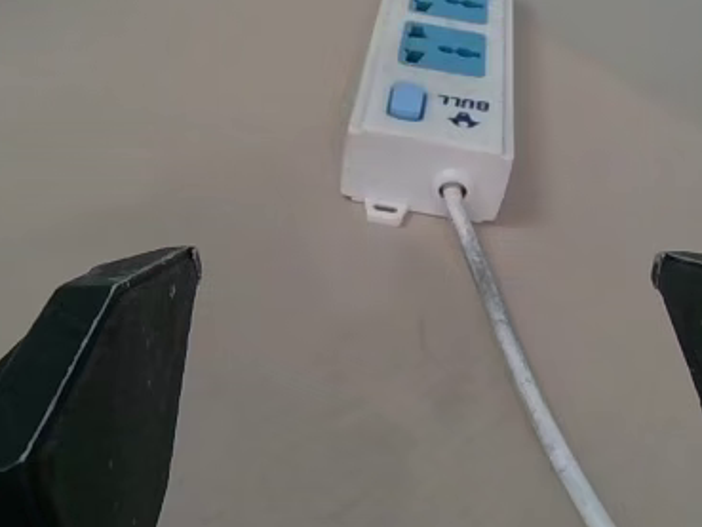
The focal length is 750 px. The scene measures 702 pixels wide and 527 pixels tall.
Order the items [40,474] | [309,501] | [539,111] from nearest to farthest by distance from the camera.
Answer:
[40,474] < [309,501] < [539,111]

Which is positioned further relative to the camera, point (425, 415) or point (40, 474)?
point (425, 415)

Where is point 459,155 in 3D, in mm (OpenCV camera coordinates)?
(37, -37, 251)

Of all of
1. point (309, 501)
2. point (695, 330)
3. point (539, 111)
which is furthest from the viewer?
point (539, 111)

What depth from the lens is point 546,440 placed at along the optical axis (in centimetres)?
22.5

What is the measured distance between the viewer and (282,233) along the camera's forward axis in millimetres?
266

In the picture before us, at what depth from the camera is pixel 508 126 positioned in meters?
0.258

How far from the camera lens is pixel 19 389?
0.066 metres

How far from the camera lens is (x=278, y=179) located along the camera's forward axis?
284 mm

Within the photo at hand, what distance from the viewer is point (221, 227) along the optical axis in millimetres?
265

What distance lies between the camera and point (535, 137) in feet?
1.020

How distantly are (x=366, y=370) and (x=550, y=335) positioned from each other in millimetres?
64

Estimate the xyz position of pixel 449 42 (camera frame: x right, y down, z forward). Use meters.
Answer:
(0.039, -0.086, 0.286)

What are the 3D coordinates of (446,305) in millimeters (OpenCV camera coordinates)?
(32, 14, 255)

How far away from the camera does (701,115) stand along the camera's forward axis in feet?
1.110

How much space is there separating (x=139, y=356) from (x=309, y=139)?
0.754 feet

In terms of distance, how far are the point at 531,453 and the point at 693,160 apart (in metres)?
0.166

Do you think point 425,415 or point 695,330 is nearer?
point 695,330

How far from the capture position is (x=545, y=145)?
0.308 meters

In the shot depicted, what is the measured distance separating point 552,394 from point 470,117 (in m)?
0.097

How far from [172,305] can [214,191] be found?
0.187m

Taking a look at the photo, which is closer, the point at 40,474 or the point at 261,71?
the point at 40,474
